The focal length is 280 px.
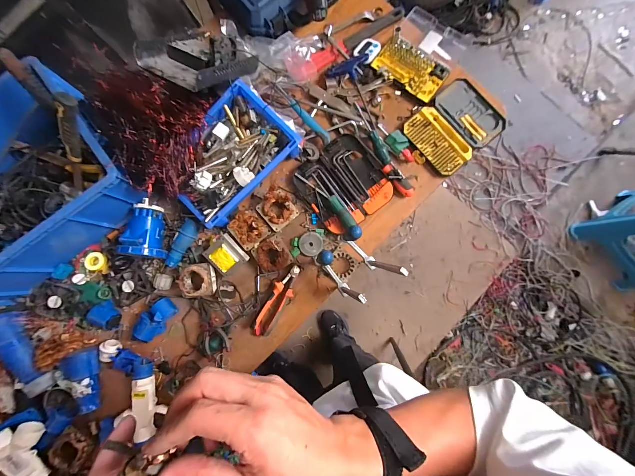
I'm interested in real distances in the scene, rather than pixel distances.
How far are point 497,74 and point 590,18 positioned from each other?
0.643m

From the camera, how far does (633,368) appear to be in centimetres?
141.5

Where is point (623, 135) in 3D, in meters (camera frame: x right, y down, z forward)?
(1.662, -0.555, 1.529)

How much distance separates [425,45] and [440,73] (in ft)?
0.379

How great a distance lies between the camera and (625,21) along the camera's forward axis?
1693 millimetres

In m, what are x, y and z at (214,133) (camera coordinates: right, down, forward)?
(-0.243, -0.246, 0.662)

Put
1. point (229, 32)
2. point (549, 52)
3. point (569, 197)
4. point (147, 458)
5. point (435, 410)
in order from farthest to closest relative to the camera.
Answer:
point (549, 52)
point (569, 197)
point (229, 32)
point (435, 410)
point (147, 458)

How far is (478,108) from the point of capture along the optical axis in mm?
759

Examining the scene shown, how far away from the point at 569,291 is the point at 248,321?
63.45 inches

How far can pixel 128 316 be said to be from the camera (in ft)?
2.399

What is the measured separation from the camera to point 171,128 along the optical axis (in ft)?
2.076

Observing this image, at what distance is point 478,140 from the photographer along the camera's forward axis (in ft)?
2.464

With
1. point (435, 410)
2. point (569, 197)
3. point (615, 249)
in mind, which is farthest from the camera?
point (569, 197)

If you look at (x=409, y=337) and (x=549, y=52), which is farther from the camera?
(x=549, y=52)

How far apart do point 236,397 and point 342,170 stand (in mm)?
639

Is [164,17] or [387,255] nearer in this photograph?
[164,17]

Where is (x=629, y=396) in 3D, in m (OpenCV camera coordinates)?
(1.571, 0.796, 1.417)

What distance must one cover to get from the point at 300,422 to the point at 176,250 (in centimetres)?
62.7

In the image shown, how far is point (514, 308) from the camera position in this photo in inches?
56.02

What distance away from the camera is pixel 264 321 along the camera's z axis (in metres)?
0.713

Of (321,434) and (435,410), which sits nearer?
(321,434)

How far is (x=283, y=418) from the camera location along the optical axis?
186 mm

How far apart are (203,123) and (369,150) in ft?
1.388
